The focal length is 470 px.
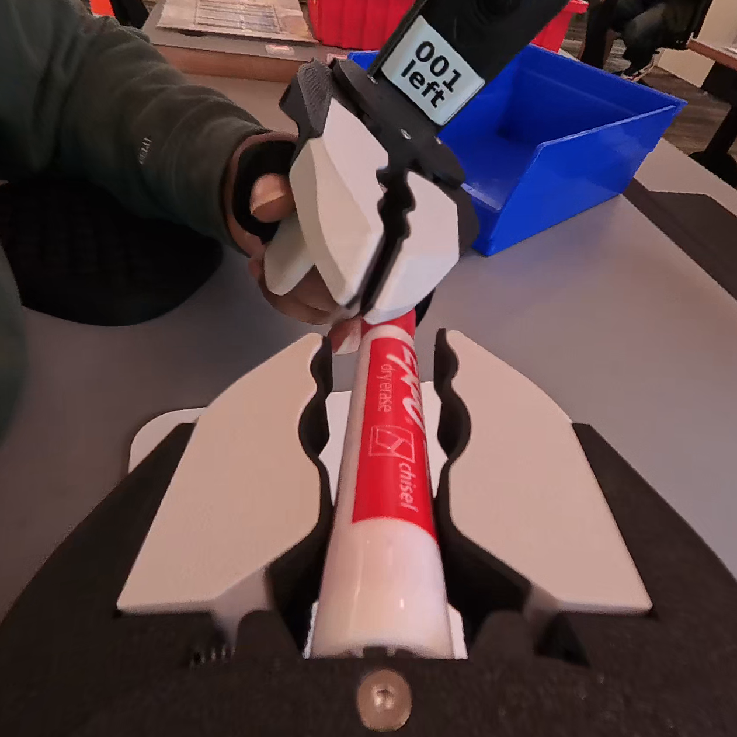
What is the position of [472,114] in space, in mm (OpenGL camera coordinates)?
(128, 307, -566)

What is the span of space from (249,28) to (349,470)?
83.0 cm

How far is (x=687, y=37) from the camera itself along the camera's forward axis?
3.12 metres

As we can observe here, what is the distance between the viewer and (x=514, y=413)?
95 millimetres

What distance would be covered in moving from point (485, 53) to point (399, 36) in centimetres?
3.8

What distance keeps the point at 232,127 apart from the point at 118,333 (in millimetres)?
142

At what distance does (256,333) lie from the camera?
1.013 ft

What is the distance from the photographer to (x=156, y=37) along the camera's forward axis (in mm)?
624

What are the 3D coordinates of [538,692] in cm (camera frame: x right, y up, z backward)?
(1.8, -3.4, -4.9)

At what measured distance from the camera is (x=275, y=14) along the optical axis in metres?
0.78

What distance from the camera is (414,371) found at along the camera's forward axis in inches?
4.59

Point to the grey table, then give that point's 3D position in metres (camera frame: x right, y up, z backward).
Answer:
[612, 355], at (0.181, 0.009, -0.340)

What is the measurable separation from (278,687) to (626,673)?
1.58 inches

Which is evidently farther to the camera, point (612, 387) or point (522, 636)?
point (612, 387)

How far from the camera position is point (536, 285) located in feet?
1.28

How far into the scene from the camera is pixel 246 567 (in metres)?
0.07
